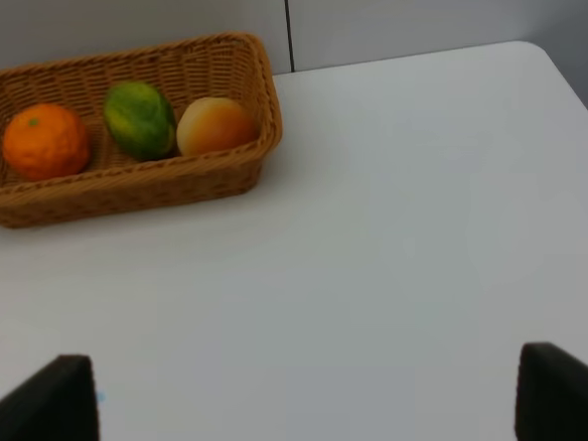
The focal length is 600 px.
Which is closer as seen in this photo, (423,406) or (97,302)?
(423,406)

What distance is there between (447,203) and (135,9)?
36.0 centimetres

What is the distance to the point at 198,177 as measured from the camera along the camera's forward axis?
518 millimetres

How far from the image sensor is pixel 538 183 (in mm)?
534

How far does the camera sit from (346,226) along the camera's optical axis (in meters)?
0.521

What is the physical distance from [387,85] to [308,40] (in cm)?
9.8

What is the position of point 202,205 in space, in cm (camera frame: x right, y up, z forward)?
(-8.4, 1.3, 55.8)

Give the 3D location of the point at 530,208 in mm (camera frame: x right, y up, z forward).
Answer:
(197, 10, 514)

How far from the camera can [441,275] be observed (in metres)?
0.474

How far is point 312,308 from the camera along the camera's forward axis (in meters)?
0.465

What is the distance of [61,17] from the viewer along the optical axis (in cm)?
60.8

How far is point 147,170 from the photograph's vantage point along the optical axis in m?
0.489

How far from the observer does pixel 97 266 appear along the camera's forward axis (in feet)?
1.699

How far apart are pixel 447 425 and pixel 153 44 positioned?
47.2 cm

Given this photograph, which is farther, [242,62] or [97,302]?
[242,62]

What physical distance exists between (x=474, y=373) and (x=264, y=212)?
225 mm

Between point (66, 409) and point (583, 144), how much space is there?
1.831 feet

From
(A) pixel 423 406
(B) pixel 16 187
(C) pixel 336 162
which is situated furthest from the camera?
(C) pixel 336 162

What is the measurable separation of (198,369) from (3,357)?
15.4 cm

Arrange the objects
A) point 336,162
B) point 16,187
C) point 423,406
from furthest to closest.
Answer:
point 336,162
point 16,187
point 423,406

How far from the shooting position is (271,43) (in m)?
0.658

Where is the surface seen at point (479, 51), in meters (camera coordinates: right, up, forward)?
(0.207, 0.188, 0.687)

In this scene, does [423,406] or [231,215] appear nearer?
[423,406]
